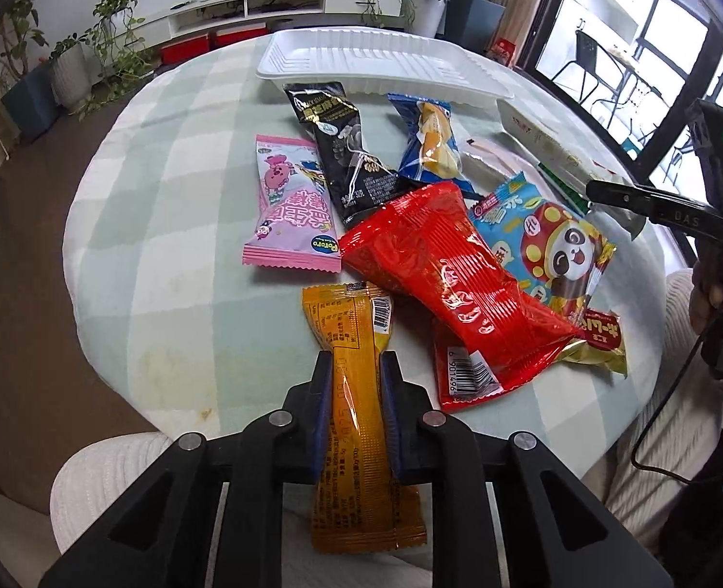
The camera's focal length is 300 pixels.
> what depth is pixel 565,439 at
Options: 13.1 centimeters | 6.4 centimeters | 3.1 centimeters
13.1 centimeters
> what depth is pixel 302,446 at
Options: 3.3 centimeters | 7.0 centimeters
7.0 centimeters
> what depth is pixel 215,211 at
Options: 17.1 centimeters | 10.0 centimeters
17.1 centimeters
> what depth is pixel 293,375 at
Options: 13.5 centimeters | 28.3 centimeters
13.5 centimeters
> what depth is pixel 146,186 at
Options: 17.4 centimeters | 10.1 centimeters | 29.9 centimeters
17.4 centimeters
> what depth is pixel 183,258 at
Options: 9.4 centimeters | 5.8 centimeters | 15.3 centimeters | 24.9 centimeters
15.3 centimeters
